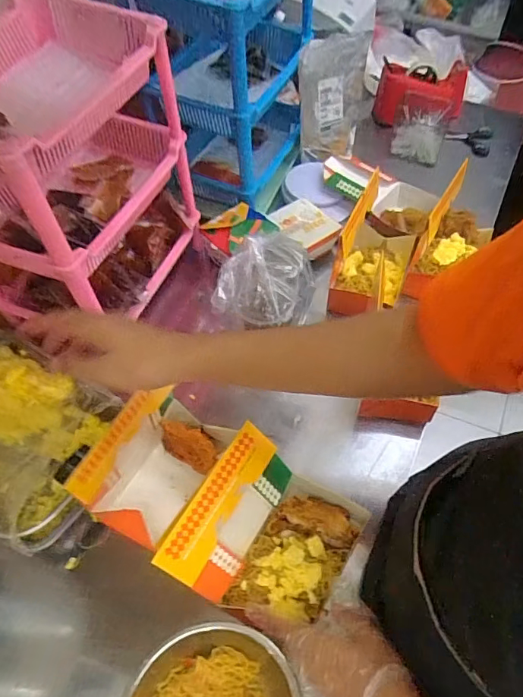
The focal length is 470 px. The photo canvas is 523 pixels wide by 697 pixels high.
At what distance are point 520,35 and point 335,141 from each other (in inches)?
31.48

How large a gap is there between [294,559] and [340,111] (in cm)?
85.8

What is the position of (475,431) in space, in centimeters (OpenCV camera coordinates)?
(30.2, 11.7, 61.2)

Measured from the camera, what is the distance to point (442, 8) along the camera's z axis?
1.28 meters

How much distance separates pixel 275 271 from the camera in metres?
0.70

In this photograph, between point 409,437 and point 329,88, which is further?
point 329,88

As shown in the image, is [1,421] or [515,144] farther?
[515,144]

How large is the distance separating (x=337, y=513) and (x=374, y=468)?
0.10m

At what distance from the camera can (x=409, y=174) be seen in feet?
3.40

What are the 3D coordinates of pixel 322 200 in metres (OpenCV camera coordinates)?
(0.121, -0.272, 0.913)

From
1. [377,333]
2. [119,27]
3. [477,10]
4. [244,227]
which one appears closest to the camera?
[377,333]

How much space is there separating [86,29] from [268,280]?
37.0 cm

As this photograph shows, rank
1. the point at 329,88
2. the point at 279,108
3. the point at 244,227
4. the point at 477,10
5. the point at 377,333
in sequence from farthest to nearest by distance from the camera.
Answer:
the point at 477,10 > the point at 279,108 > the point at 329,88 > the point at 244,227 > the point at 377,333

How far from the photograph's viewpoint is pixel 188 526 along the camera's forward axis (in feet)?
1.52

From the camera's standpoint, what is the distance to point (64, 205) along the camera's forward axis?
69.1 centimetres

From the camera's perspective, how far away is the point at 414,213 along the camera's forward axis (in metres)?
0.91

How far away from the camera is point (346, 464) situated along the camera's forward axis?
2.085ft

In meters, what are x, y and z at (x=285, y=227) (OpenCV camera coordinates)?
(0.046, -0.202, 0.836)

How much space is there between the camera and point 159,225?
2.671 ft

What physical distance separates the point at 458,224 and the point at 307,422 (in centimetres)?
45.3

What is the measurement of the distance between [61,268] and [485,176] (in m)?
0.86

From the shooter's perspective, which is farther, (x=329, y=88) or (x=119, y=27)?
(x=329, y=88)

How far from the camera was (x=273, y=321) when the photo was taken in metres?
0.67
